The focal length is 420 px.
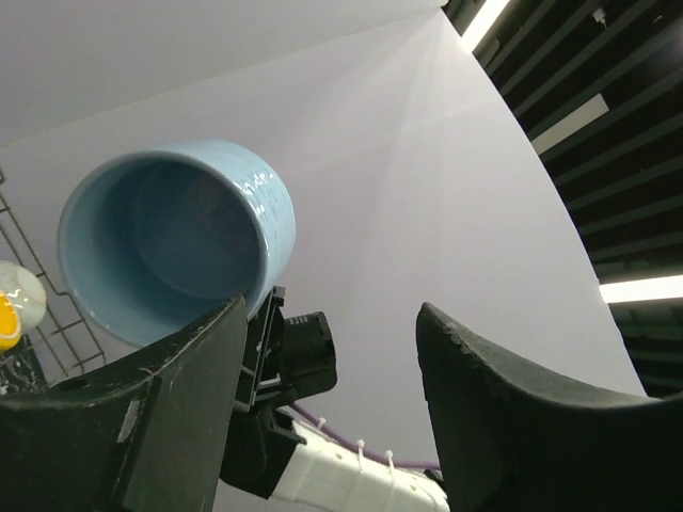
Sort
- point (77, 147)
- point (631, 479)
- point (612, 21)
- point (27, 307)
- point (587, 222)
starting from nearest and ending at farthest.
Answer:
1. point (631, 479)
2. point (27, 307)
3. point (77, 147)
4. point (612, 21)
5. point (587, 222)

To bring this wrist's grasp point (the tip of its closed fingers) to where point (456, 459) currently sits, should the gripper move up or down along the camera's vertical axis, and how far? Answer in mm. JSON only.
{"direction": "down", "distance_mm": 29}

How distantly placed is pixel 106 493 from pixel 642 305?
11.372 feet

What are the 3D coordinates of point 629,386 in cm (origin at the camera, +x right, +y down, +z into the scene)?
(59.0, 25.5, 82.6)

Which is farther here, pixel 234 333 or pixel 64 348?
pixel 64 348

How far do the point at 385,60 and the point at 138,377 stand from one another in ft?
2.992

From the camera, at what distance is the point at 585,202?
267.0 centimetres

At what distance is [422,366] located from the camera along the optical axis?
0.457 ft

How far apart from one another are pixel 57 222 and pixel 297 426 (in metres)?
0.593

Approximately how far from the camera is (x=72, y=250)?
19.6cm

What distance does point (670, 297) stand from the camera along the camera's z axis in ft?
7.963

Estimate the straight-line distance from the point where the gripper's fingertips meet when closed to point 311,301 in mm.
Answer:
595

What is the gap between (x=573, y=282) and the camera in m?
0.831

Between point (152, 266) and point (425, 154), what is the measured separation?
2.243 ft

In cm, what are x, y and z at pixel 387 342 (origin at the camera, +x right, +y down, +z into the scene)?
(9.6, 15.0, 74.6)

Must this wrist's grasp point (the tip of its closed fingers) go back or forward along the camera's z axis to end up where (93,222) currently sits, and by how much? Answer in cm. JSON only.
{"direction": "forward", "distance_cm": 5.8}

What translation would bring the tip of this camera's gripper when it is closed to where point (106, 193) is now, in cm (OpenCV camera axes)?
(-10.9, -5.1, 5.3)

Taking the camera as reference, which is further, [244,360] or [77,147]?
[77,147]

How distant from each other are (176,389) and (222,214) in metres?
0.165

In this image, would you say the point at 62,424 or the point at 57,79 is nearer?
the point at 62,424

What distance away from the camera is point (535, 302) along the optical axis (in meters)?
0.807

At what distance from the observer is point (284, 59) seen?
838 millimetres

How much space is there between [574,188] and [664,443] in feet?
10.333

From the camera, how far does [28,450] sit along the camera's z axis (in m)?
0.051

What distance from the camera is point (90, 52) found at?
2.094 ft

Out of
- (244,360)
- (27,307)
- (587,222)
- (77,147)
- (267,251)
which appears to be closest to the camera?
(267,251)

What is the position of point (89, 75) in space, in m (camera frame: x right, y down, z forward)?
(-0.400, -0.300, 0.676)
